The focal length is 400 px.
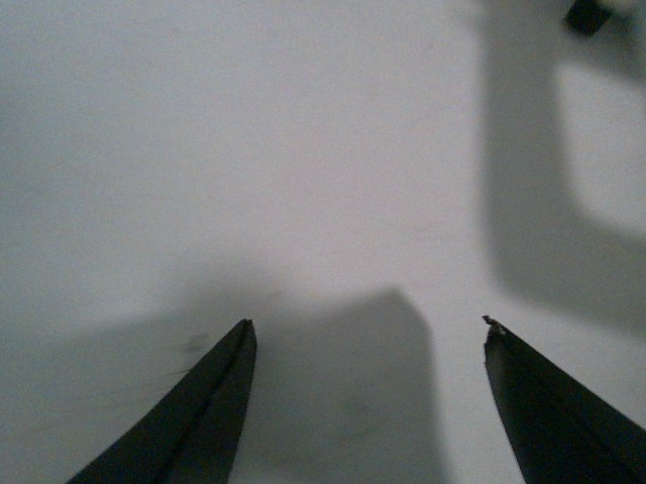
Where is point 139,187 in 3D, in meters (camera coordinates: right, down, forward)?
(-0.051, -0.017, 0.113)

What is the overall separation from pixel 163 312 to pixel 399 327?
6.3 cm

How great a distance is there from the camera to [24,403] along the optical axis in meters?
0.089

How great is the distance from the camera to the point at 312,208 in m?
0.121

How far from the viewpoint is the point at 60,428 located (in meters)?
0.088

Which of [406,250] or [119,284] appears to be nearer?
[119,284]

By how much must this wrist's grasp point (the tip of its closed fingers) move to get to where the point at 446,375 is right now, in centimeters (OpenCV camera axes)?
(2.5, 1.3, 0.7)

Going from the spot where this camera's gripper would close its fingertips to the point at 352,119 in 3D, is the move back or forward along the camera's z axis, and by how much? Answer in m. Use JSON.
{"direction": "forward", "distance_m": 0.036}

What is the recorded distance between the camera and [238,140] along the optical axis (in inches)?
4.91

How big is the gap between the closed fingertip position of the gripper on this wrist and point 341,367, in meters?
0.011

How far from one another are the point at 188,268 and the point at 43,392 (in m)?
0.042

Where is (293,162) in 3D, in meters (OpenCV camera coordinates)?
(-0.009, -0.026, 0.126)

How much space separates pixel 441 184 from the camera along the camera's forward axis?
0.442 feet

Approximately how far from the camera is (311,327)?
107 millimetres

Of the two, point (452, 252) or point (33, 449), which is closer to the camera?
point (33, 449)

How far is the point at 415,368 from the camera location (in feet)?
0.353

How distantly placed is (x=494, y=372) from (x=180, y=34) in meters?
0.142

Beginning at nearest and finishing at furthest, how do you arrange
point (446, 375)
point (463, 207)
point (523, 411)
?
point (523, 411)
point (446, 375)
point (463, 207)

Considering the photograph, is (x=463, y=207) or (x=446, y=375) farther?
(x=463, y=207)

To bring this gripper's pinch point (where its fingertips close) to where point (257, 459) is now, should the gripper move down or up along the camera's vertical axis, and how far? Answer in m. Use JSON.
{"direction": "down", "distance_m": 0.028}

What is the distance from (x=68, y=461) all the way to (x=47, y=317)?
3.3 centimetres

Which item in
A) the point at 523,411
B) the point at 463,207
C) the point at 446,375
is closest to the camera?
the point at 523,411

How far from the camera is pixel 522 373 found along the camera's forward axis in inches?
3.25

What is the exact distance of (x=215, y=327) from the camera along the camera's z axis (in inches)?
4.02

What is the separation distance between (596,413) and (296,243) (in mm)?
78

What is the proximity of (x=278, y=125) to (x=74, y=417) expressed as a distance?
9.7 cm

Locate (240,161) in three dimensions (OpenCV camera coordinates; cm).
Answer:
(-2.5, -2.6, 12.2)
